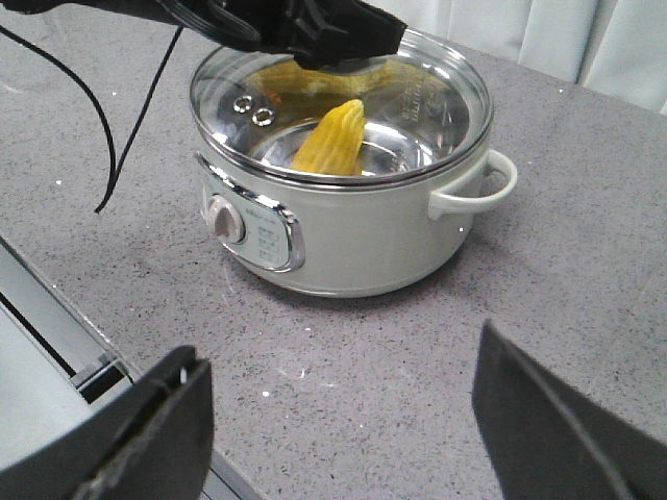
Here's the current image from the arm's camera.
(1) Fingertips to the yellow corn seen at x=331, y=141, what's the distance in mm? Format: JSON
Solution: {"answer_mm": 345}
